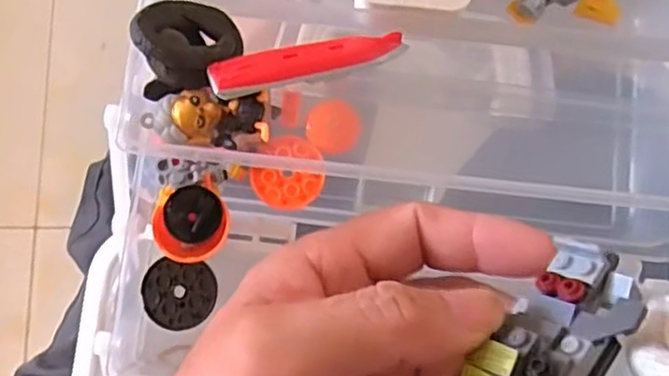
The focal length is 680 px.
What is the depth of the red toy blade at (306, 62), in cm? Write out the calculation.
Opposite edges: (209, 83), (402, 40)
Physical span ≈ 7.4 cm
Span in the image = √((402 − 209)² + (83 − 40)²) = 198 px
Depth = focal length × physical span ÷ span in the image = 680 × 7.4 ÷ 198 = 25.4 cm
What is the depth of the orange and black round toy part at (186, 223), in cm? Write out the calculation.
Opposite edges: (192, 184), (192, 263)
Physical span ≈ 3.2 cm
Span in the image = 263 − 184 = 79 px
Depth = focal length × physical span ÷ span in the image = 680 × 3.2 ÷ 79 = 27.5 cm
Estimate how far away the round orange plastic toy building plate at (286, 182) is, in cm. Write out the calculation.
Opposite edges: (249, 175), (324, 175)
Physical span ≈ 3.2 cm
Span in the image = 324 − 249 = 75 px
Depth = focal length × physical span ÷ span in the image = 680 × 3.2 ÷ 75 = 29.0 cm
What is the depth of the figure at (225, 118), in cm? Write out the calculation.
Opposite edges: (169, 113), (267, 116)
Physical span ≈ 3.5 cm
Span in the image = √((267 − 169)² + (116 − 113)²) = 98 px
Depth = focal length × physical span ÷ span in the image = 680 × 3.5 ÷ 98 = 24.3 cm
